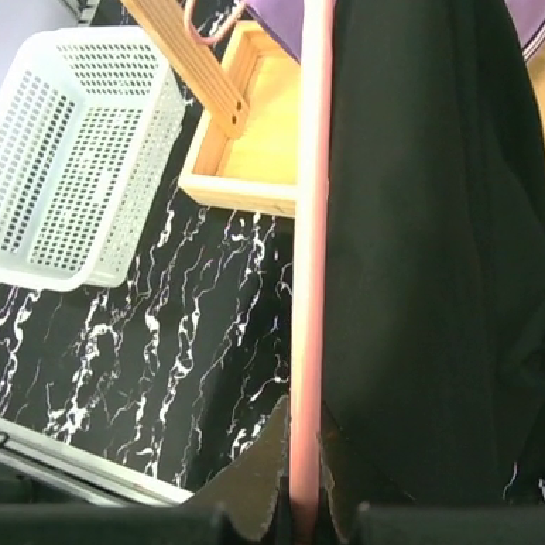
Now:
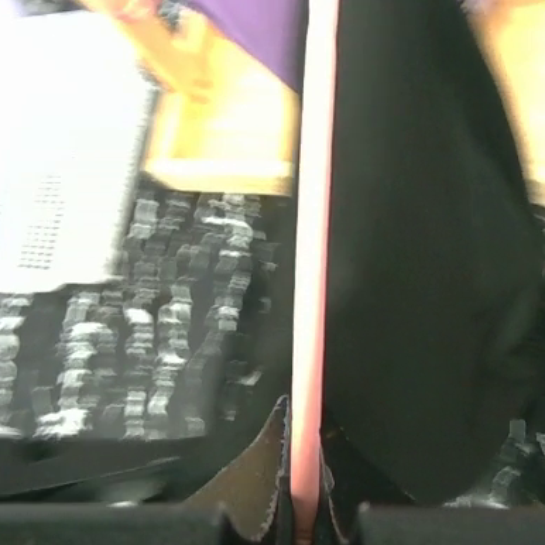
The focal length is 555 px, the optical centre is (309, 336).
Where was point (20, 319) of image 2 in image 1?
[26, 314]
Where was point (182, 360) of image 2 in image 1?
[187, 370]
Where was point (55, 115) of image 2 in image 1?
[85, 117]
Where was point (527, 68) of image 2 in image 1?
out of view
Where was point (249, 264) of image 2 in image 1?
[260, 282]
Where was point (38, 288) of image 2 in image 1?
[49, 286]
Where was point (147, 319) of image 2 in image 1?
[156, 326]
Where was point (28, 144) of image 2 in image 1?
[55, 143]
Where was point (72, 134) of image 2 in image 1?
[100, 138]
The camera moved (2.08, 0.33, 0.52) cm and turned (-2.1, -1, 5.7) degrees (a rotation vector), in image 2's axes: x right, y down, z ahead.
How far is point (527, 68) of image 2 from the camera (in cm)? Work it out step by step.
Match in image 1: out of view, so can't triangulate
Estimated depth ≈ 56.3 cm
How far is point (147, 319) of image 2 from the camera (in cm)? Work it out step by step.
Match in image 1: (156, 326)
Lens distortion: small
Corrected for the turn = (156, 326) rotated by (2.1, 1, -5.7) degrees = (165, 320)
Shift in x = 165 − 147 = 18 px
Pixels from centre = 165 − 309 = -144 px
Depth = (focal length × move right − pixels from centre × move ahead) / shift = (555 × 2.08 − (-144) × 0.52) / 18 = (1154.4 − (-74.88)) / 18 = 1229.28 / 18 = 68.3 cm
